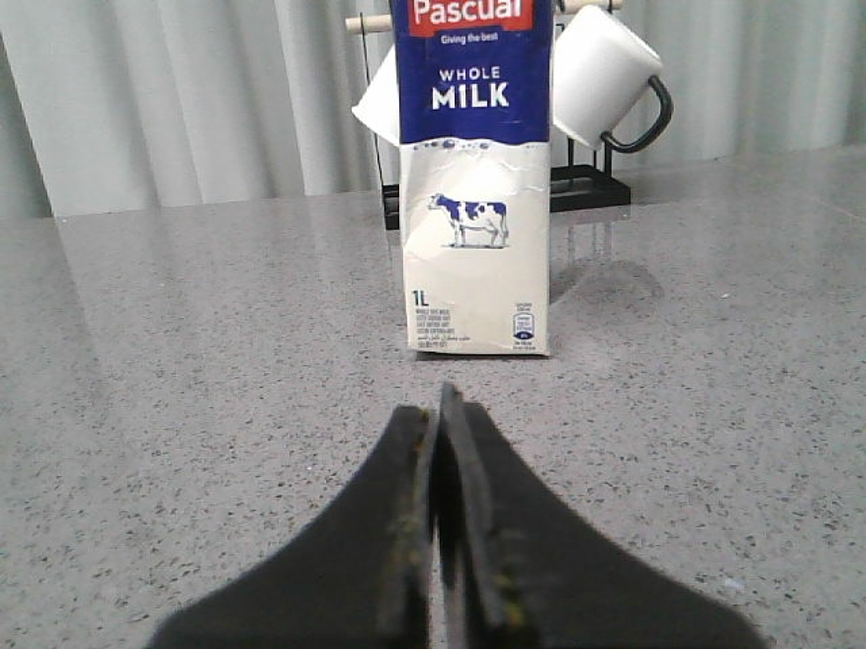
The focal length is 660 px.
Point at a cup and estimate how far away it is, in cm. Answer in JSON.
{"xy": [605, 66], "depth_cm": 53.5}
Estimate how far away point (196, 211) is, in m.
0.729
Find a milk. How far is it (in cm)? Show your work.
Position in the image: (474, 57)
Edge pixels: (401, 177), (548, 177)
Apparent size = 548 - 401 = 147 px
True size ≈ 6.9 cm
Distance = focal length · true size / apparent size = 660 · 6.9 / 147 = 31.0 cm
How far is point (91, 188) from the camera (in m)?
0.755
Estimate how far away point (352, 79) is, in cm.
73.6
